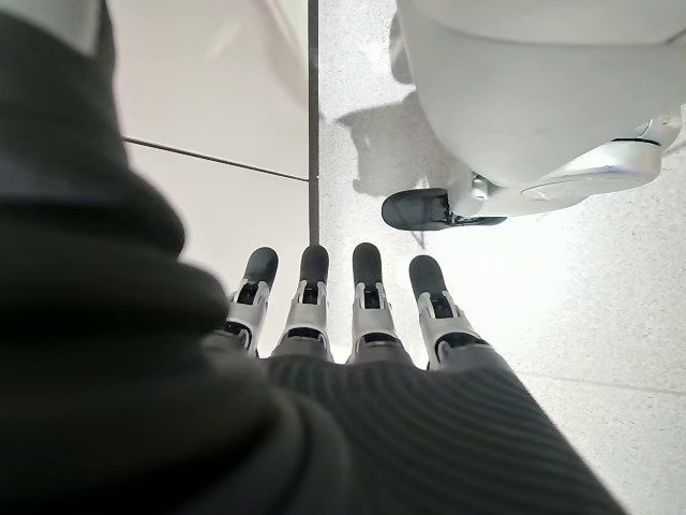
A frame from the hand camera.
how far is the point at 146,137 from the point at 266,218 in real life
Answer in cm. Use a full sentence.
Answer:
The point at 266,218 and the point at 146,137 are 17.7 centimetres apart.
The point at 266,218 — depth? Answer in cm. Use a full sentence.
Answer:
The distance from the camera to the point at 266,218 is 39.4 centimetres.
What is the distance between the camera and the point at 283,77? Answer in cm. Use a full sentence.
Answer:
The point at 283,77 appears at a camera distance of 40.9 centimetres.
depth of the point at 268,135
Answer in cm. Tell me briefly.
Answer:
The depth of the point at 268,135 is 38.4 centimetres.
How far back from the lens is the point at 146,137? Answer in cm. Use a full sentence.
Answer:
From the viewpoint of this photo, the point at 146,137 is 23.3 centimetres away.
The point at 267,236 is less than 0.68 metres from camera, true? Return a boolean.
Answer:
True
